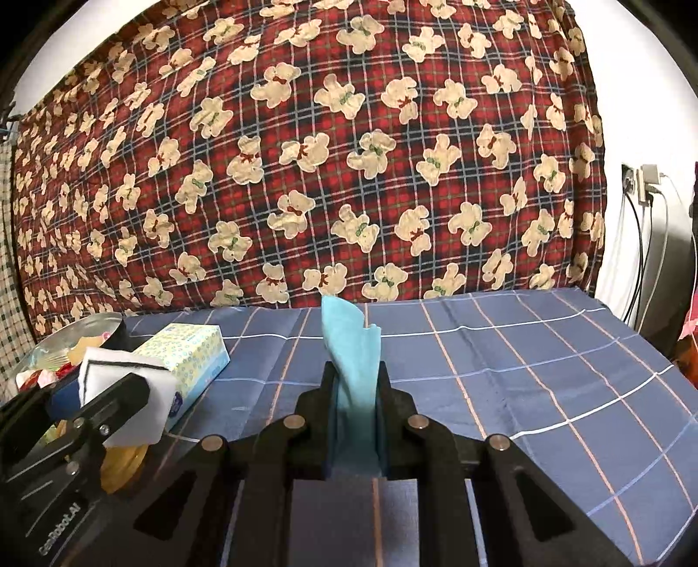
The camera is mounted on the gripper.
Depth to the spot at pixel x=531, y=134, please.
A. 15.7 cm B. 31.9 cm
B
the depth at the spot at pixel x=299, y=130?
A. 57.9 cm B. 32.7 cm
B
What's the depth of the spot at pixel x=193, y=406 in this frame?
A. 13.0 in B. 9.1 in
B
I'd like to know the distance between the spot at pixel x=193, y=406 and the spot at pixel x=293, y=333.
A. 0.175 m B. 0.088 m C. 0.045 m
A
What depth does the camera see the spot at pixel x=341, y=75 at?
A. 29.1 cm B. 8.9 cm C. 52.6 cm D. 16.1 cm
A
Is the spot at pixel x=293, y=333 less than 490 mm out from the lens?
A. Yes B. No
A
